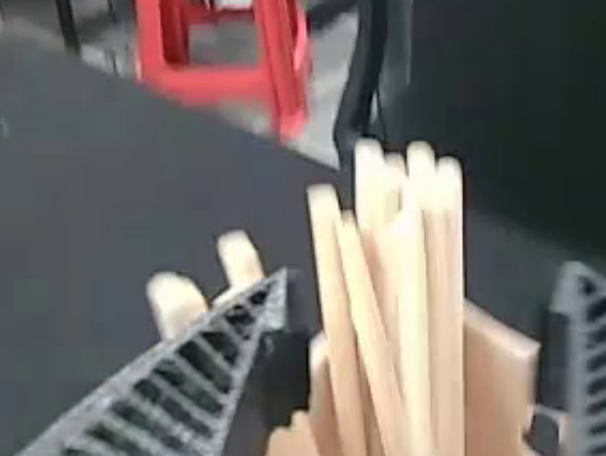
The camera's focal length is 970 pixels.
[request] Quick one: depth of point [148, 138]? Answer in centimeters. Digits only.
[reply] 53.0
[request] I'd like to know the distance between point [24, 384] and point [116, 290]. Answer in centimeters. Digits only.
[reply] 5.7
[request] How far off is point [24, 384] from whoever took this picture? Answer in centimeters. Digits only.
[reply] 40.7
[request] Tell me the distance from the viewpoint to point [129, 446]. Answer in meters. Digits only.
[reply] 0.099
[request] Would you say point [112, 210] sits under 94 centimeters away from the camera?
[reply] Yes
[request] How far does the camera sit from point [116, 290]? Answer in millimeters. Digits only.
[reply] 442
